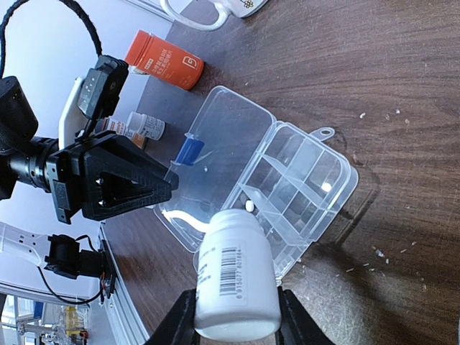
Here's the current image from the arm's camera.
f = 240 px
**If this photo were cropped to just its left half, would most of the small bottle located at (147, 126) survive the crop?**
yes

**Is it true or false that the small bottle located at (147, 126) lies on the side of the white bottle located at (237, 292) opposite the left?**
false

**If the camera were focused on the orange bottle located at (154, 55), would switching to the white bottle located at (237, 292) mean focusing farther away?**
no

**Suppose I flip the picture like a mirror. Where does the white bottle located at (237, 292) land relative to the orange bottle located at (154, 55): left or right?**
left

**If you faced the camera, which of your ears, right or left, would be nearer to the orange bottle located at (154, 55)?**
right

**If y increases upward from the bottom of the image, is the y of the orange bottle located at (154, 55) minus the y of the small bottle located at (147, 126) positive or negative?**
positive

